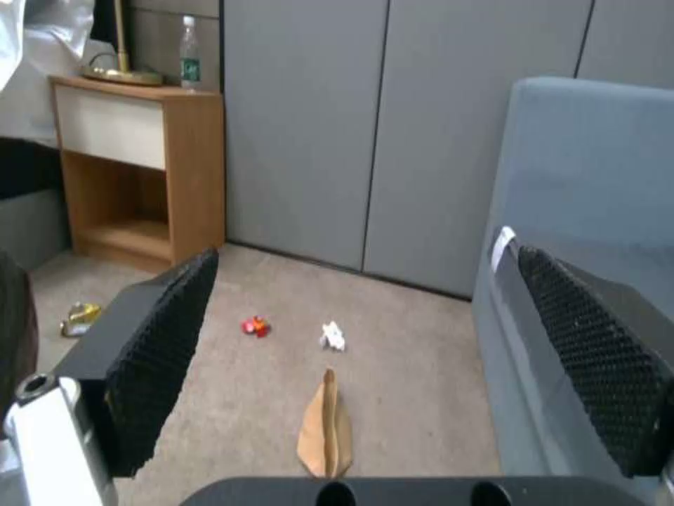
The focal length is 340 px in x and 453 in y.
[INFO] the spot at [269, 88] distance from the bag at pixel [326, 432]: 884 mm.
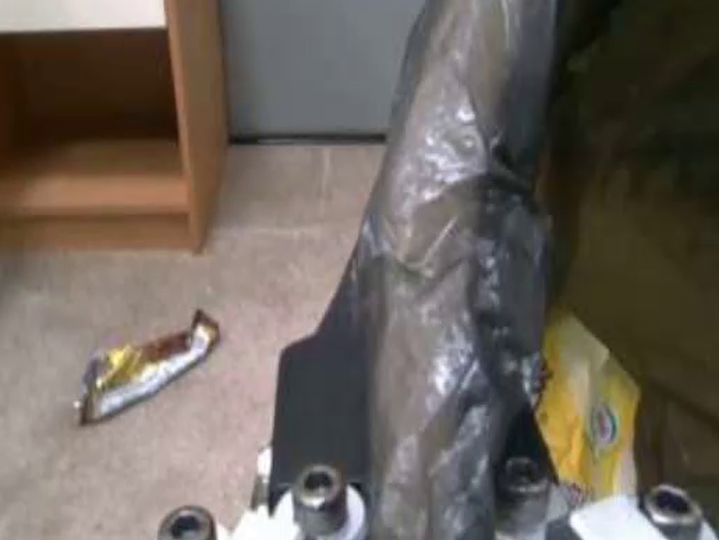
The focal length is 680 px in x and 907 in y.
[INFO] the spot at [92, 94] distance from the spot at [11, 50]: 147 mm.
